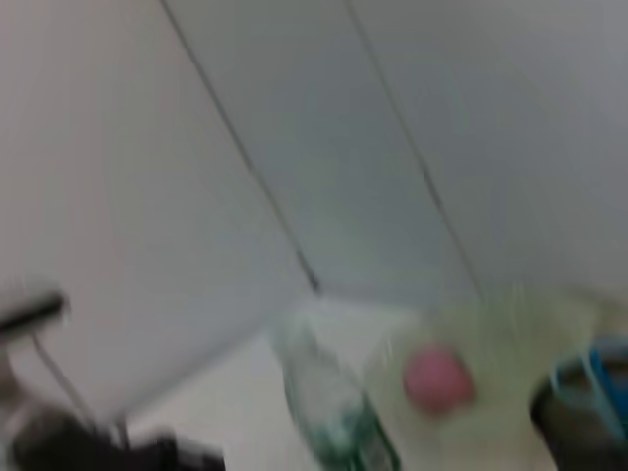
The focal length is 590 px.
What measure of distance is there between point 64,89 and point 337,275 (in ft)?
1.53

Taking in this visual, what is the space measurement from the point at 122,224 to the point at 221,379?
26.4 centimetres

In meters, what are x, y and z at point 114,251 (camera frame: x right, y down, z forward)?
(-0.294, 0.021, 0.853)

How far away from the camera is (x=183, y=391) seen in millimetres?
873

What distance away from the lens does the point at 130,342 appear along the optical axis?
0.87 meters

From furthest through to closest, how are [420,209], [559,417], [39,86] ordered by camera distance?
[39,86]
[420,209]
[559,417]

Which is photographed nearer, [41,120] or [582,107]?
[582,107]

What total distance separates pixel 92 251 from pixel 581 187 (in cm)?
64.2

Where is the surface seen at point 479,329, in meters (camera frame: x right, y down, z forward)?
(0.160, 0.093, 0.602)

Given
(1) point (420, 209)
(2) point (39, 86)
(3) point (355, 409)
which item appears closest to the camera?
(3) point (355, 409)

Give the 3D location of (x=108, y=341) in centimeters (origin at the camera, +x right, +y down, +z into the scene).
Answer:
(-30.3, 15.0, 85.5)

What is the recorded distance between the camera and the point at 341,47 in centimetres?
62.3

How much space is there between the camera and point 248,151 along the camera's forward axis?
92.4 cm

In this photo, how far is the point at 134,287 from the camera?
868 millimetres

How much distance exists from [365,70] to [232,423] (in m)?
0.44

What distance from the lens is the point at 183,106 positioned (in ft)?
2.93

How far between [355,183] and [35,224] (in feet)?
1.42

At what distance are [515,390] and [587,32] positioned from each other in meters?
0.30

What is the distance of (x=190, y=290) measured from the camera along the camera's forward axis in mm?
906

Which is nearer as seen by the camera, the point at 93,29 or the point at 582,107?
the point at 582,107

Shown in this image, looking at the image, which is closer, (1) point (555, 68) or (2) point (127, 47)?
(1) point (555, 68)

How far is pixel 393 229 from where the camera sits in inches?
28.53

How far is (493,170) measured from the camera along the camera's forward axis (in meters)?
0.55
